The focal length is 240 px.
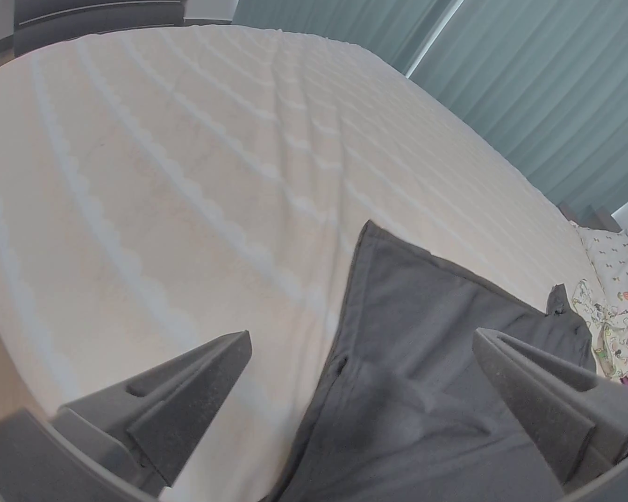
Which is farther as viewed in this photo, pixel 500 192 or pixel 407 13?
pixel 407 13

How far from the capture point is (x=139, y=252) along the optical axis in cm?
15.8

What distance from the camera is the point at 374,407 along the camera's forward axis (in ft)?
0.499

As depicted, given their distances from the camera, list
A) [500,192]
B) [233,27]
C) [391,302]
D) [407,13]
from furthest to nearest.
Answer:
1. [407,13]
2. [500,192]
3. [233,27]
4. [391,302]

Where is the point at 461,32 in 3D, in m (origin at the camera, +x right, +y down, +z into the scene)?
(0.791, -1.228, 0.858)

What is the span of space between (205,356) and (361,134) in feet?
1.285

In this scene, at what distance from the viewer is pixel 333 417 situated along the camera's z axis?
13.9cm

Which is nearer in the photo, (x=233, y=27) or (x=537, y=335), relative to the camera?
(x=537, y=335)

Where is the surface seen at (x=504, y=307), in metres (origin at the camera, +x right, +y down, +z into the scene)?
(0.254, 0.086, 0.268)

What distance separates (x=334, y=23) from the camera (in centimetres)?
117.1

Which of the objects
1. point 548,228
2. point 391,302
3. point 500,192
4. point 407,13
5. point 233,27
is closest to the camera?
point 391,302

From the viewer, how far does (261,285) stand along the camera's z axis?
0.183 m

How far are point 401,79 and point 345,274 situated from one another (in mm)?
1076

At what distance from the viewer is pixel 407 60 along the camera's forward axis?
1.125 metres

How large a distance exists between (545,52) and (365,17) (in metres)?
1.121

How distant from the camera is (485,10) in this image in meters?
0.702

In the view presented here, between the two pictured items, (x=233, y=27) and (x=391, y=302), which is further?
(x=233, y=27)

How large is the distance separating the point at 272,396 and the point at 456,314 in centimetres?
19.8

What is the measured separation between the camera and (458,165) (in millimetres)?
505

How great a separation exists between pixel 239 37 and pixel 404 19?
1.237 meters

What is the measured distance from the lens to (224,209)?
0.668 ft

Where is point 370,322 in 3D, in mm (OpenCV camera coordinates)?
(43, 58, 188)

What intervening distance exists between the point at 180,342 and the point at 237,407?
5.1 cm
